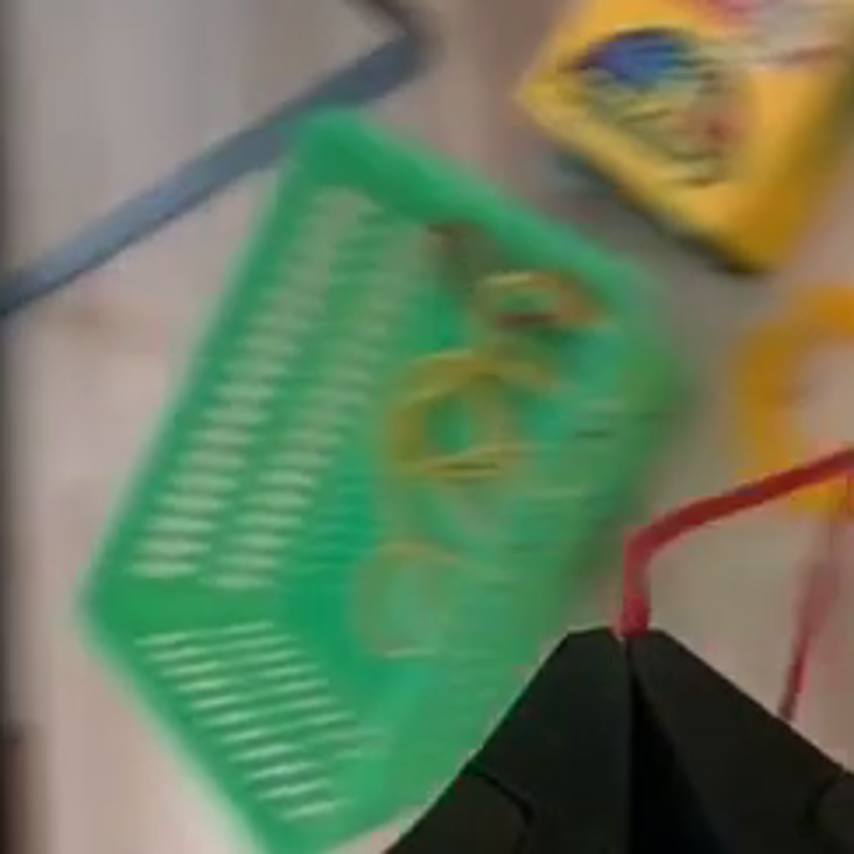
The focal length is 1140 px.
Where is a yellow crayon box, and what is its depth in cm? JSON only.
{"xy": [764, 5], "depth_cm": 24.4}
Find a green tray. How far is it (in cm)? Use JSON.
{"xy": [243, 593], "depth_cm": 32.9}
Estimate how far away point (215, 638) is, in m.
0.316
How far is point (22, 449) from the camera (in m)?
0.433
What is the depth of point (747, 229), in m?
0.245
